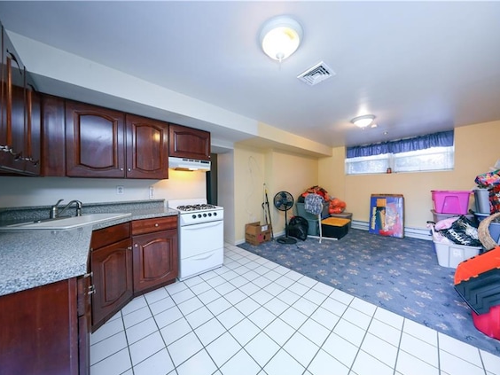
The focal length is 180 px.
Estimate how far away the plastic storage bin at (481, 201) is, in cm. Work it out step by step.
Edge pixels: (481, 188), (483, 214)
Physical size ≈ 36.7 cm
Size in pixels = √((483 − 481)² + (214 − 188)²) = 26 px
Depth = focal length × physical size ÷ size in pixels = 180 × 36.7 ÷ 26 = 254.1 cm
